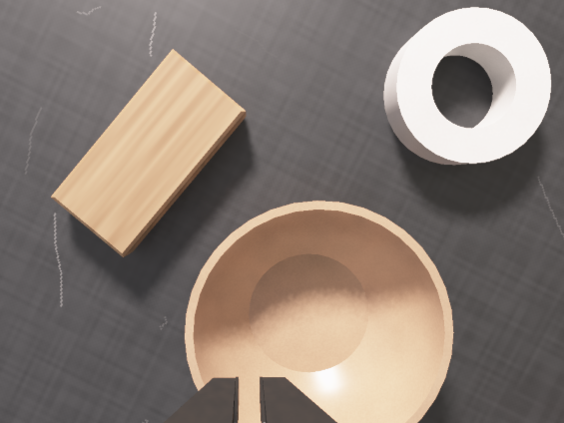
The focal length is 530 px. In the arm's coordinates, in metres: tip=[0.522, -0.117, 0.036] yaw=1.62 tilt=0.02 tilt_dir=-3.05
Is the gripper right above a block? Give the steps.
Block: at (149, 154)
Where the gripper would land: (248, 313)
Offset right in the picture ≈ -0.037 m
Offset up in the picture ≈ 0.065 m
Picture right, in the arm's axes = (cos(yaw), sin(yaw)) = (cos(1.62), sin(1.62)) = (-0.049, 0.999)
Picture up, in the arm's axes = (-sin(yaw), cos(yaw)) = (-0.999, -0.049)
Move = offset right × picture right + offset up × picture up = -0.037 × (-0.049, 0.999) + 0.065 × (-0.999, -0.049) = (-0.063, -0.040) m
New position = tip + move = (0.522, -0.117) + (-0.063, -0.040) = (0.459, -0.157) m
Distance to move = √((-0.063)² + (-0.040)²) = 0.075 m
Lined up (within 0.02 m)? 0.075 ≥ 0.02, so no
